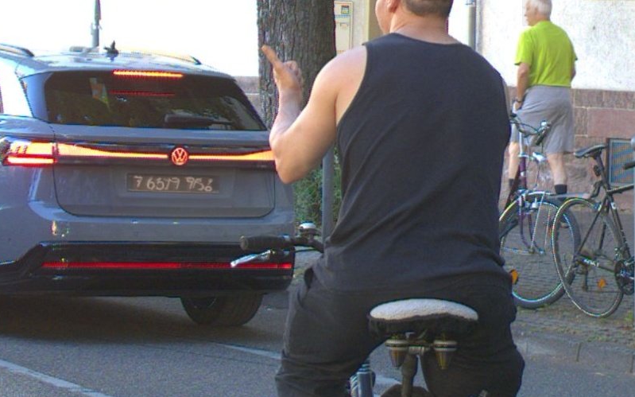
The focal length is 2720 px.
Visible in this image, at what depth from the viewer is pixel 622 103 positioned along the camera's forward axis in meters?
22.4

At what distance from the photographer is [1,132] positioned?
14180 mm

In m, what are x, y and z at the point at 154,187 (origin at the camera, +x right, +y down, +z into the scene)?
(-0.83, -0.06, 14.02)

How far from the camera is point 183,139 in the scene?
46.0 feet

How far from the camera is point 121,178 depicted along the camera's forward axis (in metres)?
14.0

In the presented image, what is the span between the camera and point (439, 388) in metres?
5.97

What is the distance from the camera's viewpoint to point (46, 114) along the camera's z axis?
14.1m

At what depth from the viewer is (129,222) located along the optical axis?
13.9m

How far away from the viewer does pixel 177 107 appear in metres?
14.1

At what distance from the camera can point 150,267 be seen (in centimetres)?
1385
